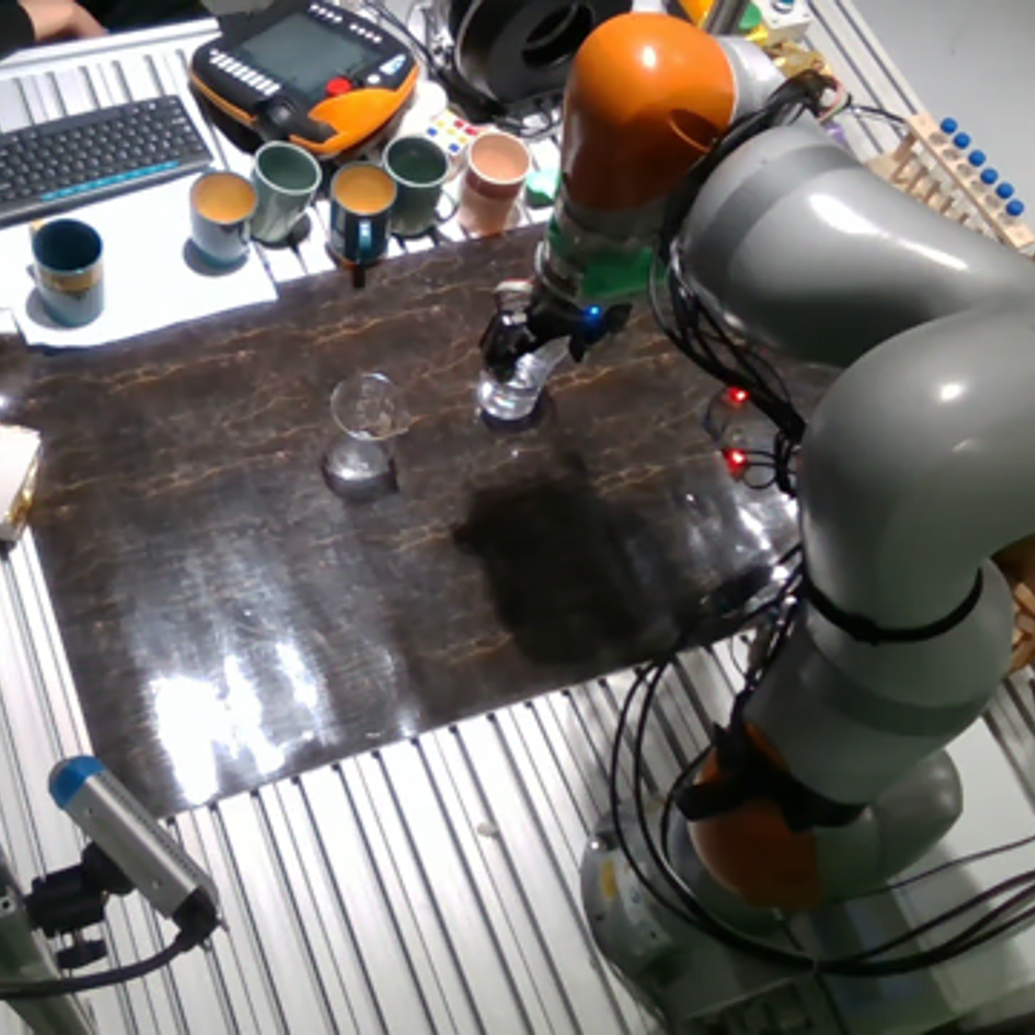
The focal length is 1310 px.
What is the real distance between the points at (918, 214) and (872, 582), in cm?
24.0
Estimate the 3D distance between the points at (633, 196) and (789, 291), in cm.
22.8
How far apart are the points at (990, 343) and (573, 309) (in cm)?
50.6
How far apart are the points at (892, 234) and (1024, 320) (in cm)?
11.5
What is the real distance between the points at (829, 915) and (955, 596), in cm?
32.8
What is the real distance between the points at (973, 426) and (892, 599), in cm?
12.3
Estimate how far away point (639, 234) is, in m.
1.082
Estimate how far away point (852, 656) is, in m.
0.847
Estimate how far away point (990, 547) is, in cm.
74.0
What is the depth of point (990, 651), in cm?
82.0
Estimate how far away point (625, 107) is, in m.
0.957
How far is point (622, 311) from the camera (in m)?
1.279
